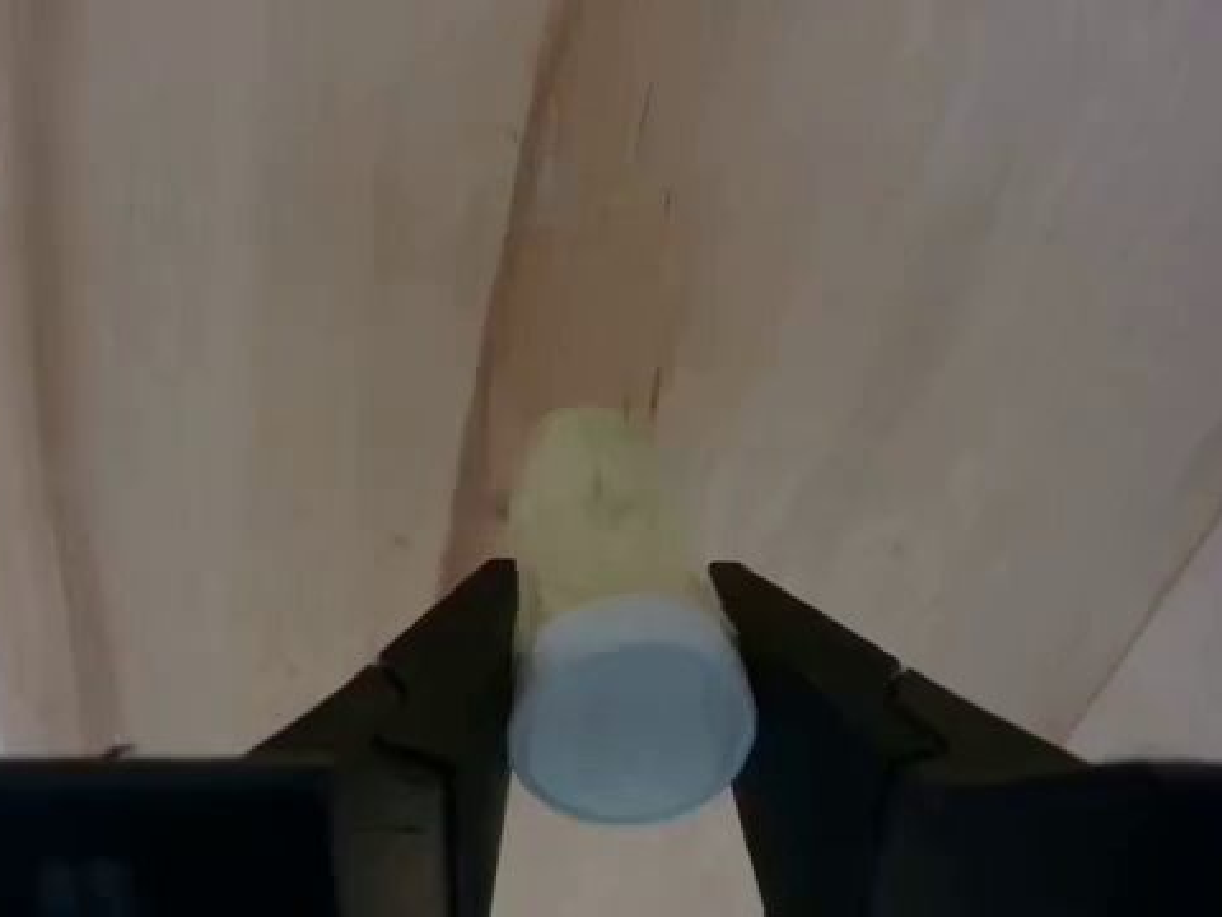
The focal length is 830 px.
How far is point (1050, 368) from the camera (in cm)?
14.6
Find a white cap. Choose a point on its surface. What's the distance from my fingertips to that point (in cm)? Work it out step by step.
Where the fingertips would meet: at (620, 609), depth ≈ 11.0 cm
White cap: at (635, 717), depth ≈ 8.0 cm
Forward = object depth - fingertip depth = 8.0 - 11.0 = -3.0 cm
Right of the fingertips ≈ -0.1 cm
Down from the fingertips ≈ 0.5 cm
Total distance = √(forward² + right² + down²) = √((-3.0)² + (-0.1)² + 0.5²) = 3.0 cm
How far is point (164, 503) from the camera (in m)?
0.16
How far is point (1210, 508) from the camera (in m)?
0.16
